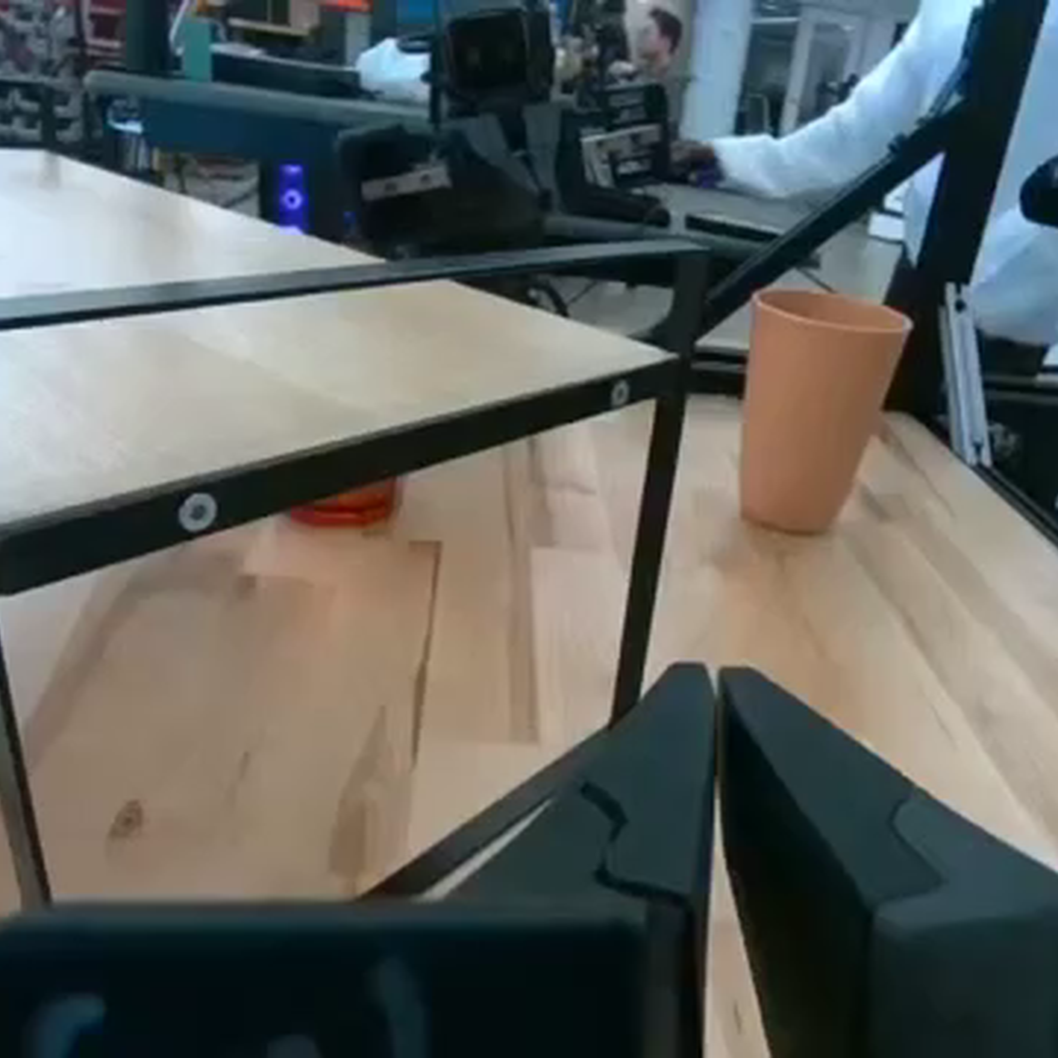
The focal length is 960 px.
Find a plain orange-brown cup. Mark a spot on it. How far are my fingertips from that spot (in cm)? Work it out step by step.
Where the fingertips would meet: pixel (716, 706), depth ≈ 11.0 cm
Plain orange-brown cup: pixel (827, 336), depth ≈ 49.7 cm
Forward = object depth - fingertip depth = 49.7 - 11.0 = 38.7 cm
Right of the fingertips ≈ 9.4 cm
Down from the fingertips ≈ -12.5 cm
Straight-line distance = √(forward² + right² + down²) = √(38.7² + 9.4² + (-12.5)²) = 41.7 cm
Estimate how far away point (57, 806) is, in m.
0.31
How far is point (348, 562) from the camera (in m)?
0.45
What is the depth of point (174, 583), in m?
0.42
